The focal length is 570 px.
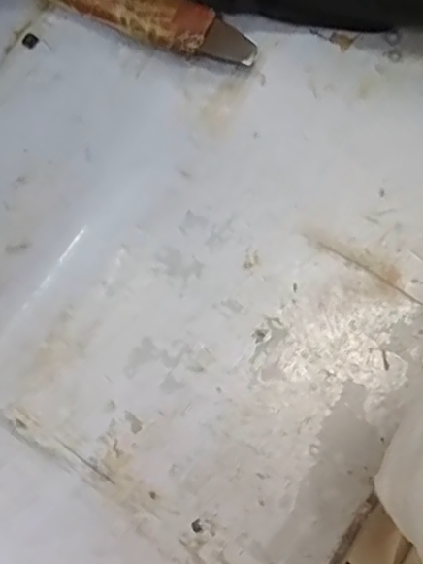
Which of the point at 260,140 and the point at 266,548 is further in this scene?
the point at 260,140

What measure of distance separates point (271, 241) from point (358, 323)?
0.069m

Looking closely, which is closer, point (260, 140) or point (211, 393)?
point (211, 393)

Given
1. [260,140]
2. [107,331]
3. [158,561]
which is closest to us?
[158,561]

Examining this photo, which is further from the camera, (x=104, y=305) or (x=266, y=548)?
(x=104, y=305)

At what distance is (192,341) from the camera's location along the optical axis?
1.060ft

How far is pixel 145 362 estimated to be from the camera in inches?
12.60

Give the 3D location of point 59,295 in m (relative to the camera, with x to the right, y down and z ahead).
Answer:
(-0.087, 0.009, 0.333)

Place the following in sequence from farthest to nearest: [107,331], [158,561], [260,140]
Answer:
1. [260,140]
2. [107,331]
3. [158,561]

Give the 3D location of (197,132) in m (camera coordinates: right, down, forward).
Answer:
(-0.008, -0.089, 0.363)

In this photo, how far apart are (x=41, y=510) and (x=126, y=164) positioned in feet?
0.678

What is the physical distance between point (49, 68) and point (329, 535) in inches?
12.78

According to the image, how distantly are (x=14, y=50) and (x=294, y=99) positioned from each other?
0.178 meters

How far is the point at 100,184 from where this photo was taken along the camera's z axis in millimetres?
355

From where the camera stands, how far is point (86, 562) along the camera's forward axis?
11.34 inches

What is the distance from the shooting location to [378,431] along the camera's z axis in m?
0.303

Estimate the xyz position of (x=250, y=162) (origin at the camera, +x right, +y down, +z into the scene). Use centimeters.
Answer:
(2.4, -7.0, 35.5)

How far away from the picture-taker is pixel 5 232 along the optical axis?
1.137 feet

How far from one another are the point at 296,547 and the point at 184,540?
5.9cm

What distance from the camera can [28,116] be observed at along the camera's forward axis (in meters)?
0.370

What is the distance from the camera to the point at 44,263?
339 mm

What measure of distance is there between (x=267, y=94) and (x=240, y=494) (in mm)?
239

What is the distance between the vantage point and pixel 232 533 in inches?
11.43
